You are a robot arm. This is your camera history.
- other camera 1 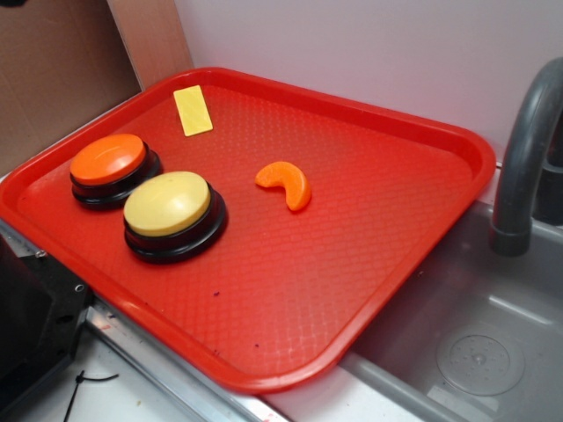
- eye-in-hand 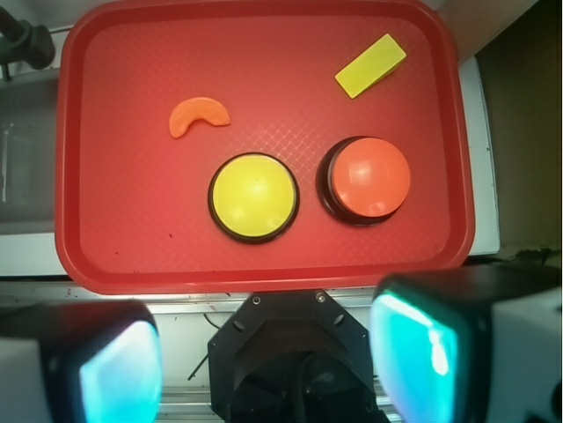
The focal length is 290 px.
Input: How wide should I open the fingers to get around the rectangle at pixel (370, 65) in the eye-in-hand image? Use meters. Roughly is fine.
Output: Approx. 0.03 meters.
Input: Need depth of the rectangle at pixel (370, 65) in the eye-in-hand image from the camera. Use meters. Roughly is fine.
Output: Approx. 0.28 meters.
